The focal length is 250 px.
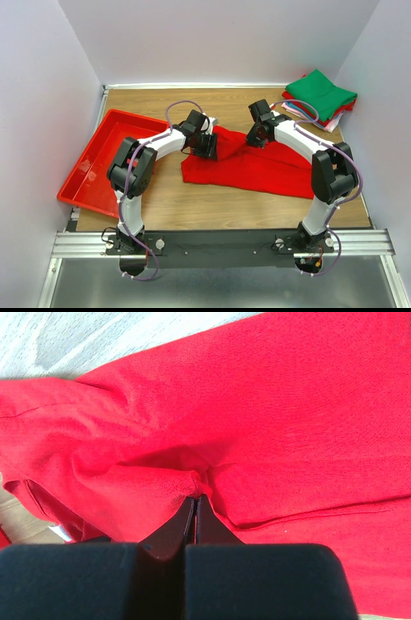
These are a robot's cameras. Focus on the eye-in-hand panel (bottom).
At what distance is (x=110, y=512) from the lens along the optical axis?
0.777 ft

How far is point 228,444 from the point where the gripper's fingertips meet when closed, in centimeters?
5.7

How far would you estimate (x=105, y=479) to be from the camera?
21.0cm

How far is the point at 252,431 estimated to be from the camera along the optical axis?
7.06 inches

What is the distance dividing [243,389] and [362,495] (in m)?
0.12

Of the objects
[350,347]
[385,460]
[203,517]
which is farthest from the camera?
[385,460]

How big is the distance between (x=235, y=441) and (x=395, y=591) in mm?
184

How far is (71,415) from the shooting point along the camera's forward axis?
0.659ft

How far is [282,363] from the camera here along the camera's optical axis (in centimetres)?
15.8

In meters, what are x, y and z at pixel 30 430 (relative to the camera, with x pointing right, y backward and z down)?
(-0.150, -0.212, -0.031)

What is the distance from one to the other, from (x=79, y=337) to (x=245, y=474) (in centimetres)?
16.6

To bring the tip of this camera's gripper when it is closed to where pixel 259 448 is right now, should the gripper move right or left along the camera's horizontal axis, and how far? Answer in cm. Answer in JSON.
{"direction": "right", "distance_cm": 4.4}

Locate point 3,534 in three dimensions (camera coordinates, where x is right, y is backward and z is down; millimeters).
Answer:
(-293, -357, 96)

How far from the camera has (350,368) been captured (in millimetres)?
149

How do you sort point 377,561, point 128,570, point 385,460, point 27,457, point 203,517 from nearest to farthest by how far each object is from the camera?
point 128,570, point 203,517, point 385,460, point 377,561, point 27,457

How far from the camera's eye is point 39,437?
213 millimetres

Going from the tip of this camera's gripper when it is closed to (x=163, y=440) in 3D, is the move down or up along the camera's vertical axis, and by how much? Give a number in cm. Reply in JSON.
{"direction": "up", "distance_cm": 4.1}

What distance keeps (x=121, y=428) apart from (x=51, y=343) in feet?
0.29

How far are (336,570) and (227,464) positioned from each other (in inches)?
6.70

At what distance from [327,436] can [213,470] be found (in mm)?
88

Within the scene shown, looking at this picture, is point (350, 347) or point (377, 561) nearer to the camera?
point (350, 347)

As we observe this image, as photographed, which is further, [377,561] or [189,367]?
[377,561]

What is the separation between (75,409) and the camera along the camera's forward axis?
197 millimetres

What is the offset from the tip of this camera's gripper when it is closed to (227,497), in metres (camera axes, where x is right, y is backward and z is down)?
(0.023, -0.065, 0.006)

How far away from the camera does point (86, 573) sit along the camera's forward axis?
32 mm

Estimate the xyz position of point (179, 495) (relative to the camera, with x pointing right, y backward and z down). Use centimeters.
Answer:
(-1.9, -17.8, 2.0)

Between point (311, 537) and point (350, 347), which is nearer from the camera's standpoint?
point (350, 347)
